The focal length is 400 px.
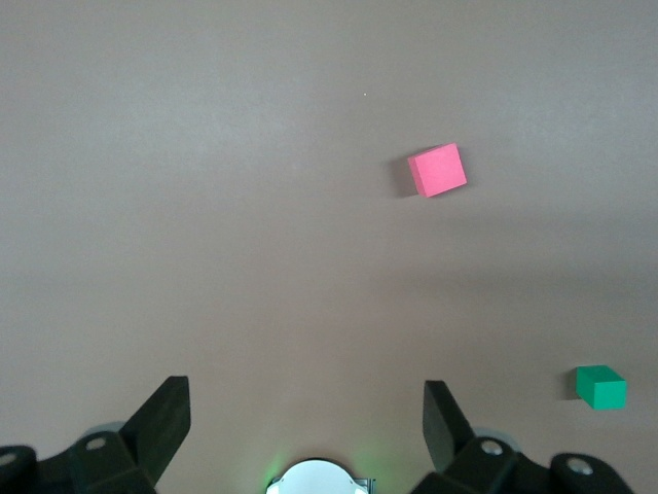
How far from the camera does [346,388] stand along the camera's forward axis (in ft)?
2.286

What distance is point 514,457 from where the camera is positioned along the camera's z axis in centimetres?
10.1

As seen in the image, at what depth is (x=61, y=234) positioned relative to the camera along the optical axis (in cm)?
65.0

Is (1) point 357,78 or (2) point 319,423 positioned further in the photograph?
(2) point 319,423

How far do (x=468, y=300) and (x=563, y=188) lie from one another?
0.227 metres

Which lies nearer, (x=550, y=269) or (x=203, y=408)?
(x=550, y=269)

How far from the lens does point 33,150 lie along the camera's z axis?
622mm

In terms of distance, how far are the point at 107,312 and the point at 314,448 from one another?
0.437 metres

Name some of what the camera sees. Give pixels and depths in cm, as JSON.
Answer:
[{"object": "red cube", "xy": [436, 170], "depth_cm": 55.6}, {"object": "green cube", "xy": [599, 388], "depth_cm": 63.2}]

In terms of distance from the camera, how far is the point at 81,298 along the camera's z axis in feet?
2.212

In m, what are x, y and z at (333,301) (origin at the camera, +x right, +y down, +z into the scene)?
(0.002, 0.082, 0.663)

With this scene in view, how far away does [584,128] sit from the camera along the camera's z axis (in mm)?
593

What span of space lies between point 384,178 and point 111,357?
0.562 meters

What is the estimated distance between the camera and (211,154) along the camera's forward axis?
0.616m

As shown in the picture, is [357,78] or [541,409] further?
[541,409]

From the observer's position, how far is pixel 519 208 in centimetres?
62.2

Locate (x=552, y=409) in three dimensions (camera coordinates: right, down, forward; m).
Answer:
(0.388, 0.277, 0.696)

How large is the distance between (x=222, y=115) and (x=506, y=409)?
683 mm
